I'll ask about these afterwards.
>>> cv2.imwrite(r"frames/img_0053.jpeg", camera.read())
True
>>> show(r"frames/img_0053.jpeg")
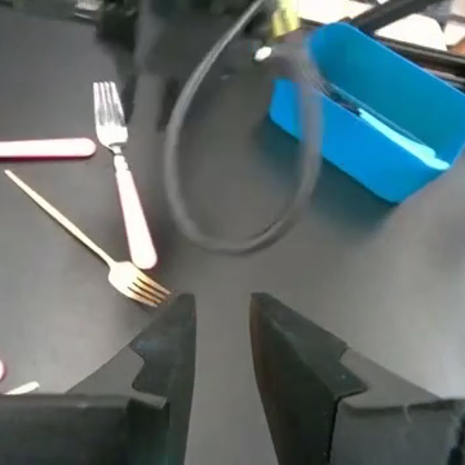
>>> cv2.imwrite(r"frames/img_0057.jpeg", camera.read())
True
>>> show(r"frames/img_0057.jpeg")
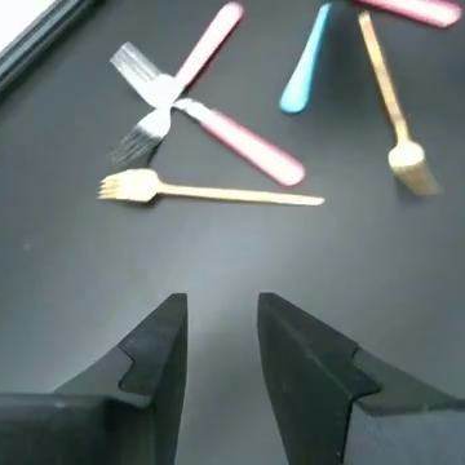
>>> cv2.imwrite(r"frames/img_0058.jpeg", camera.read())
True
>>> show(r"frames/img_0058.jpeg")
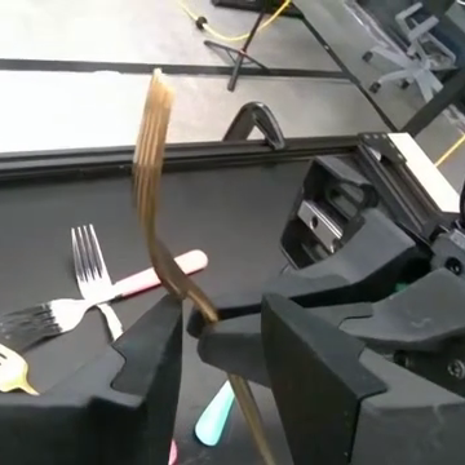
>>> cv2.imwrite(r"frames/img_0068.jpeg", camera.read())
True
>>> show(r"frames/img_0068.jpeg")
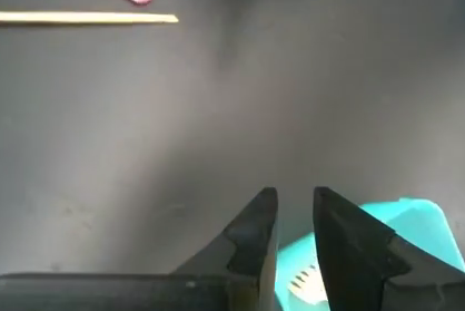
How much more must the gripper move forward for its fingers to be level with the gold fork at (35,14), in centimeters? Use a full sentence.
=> In the pointing direction, the distance still to close between the jaws and the gold fork at (35,14) is 17.1 cm.
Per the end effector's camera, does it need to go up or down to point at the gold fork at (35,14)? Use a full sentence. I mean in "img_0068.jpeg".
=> To line up on the gold fork at (35,14), the camera view shows the gripper should go up.
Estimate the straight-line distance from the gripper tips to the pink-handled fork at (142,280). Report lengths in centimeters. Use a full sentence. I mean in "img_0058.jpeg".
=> The distance separating the pink-handled fork at (142,280) from the fingertips is 25.8 cm.
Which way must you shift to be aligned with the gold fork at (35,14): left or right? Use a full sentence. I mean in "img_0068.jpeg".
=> Horizontally, the gold fork at (35,14) is offset from the gripper to the left.
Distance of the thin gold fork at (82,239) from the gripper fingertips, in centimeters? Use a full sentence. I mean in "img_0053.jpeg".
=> From the end effector fingertips to the thin gold fork at (82,239) it is 25.2 cm.
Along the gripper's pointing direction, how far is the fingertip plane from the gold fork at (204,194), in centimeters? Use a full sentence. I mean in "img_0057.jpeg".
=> Looking down the gripper's axis, the fingertips are behind the gold fork at (204,194) by 24.8 cm.
